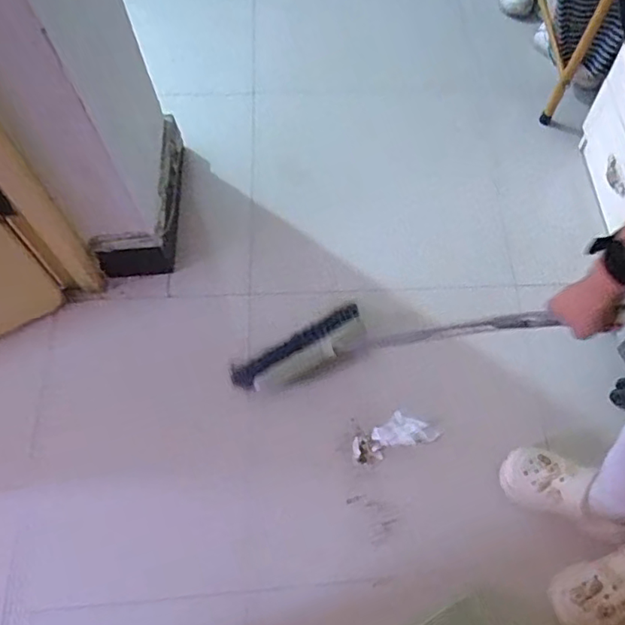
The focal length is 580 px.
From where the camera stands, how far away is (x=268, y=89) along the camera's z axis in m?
1.520

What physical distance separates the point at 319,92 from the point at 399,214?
1.398ft

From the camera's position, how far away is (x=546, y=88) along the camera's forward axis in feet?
4.938

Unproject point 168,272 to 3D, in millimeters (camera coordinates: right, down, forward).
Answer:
(-302, -83, 1312)

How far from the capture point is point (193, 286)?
4.344 ft

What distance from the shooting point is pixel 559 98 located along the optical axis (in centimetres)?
138.0

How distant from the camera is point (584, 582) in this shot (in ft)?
3.050

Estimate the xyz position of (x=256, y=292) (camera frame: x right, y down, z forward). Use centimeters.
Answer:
(-12.1, -4.5, 135.7)

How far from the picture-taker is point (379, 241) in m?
1.462

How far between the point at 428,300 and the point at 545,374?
11.98 inches

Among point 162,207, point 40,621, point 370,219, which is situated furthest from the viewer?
point 370,219

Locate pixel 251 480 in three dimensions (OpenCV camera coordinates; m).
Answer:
(-0.109, 0.313, 1.083)

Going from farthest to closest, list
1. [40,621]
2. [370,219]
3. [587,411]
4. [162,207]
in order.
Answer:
[370,219] > [162,207] > [587,411] > [40,621]

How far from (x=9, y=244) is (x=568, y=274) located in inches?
43.83

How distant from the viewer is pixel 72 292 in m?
1.255

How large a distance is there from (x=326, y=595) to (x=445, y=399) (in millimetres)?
436

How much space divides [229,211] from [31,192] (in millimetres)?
429

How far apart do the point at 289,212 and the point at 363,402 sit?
542mm

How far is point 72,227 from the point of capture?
46.42 inches

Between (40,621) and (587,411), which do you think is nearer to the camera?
(40,621)

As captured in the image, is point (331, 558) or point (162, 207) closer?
point (331, 558)

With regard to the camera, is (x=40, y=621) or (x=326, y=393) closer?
(x=40, y=621)

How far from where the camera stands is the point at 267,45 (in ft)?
5.296
